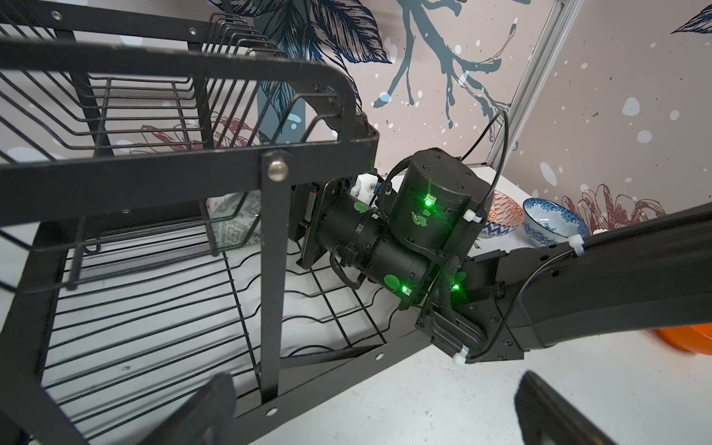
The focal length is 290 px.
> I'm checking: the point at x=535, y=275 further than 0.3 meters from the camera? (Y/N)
N.
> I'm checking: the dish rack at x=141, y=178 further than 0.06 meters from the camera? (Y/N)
Y.
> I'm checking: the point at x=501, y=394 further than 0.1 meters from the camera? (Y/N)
Y.
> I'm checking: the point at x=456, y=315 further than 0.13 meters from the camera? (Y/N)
Y.
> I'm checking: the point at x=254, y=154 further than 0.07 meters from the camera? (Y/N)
Y.
